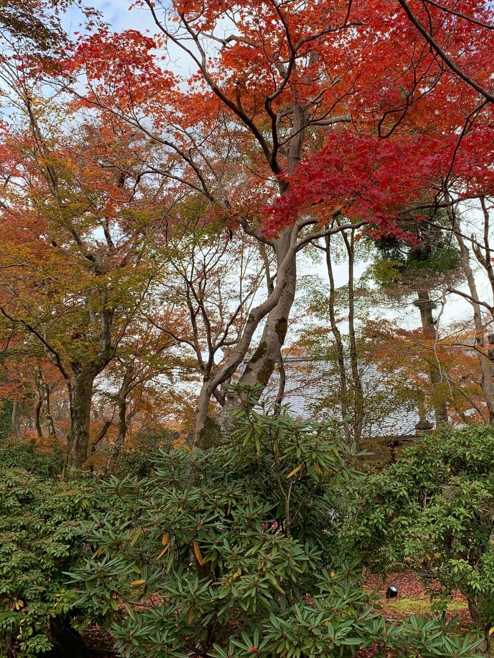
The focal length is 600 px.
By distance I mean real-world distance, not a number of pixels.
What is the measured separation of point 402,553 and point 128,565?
188 cm

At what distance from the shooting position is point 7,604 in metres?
4.95

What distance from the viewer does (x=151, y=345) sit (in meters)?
10.8

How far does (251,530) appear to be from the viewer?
3998 millimetres

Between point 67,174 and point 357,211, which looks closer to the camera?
point 357,211

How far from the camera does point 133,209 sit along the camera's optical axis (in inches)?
370

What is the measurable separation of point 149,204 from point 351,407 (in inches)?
221

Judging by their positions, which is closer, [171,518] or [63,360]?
[171,518]

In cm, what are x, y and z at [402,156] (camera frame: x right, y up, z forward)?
(181, 201, 671)

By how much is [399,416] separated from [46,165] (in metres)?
8.29

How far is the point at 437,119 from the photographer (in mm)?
7689

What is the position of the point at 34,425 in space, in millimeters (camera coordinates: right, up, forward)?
(-6510, -2901, 19775)

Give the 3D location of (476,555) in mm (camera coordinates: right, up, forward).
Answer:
(1486, -1448, 3950)

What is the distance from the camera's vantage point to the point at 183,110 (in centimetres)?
882

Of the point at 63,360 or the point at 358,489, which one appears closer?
the point at 358,489

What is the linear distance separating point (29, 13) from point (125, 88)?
3.47 metres

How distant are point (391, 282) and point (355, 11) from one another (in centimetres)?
700

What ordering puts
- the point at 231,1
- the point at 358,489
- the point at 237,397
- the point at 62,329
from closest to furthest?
1. the point at 358,489
2. the point at 237,397
3. the point at 231,1
4. the point at 62,329

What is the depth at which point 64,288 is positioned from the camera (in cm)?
833

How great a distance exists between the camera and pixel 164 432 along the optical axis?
11.3m

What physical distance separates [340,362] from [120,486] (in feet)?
27.1

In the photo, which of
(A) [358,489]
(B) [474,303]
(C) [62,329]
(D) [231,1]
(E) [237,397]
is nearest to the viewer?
(A) [358,489]

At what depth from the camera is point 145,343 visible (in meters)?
10.6
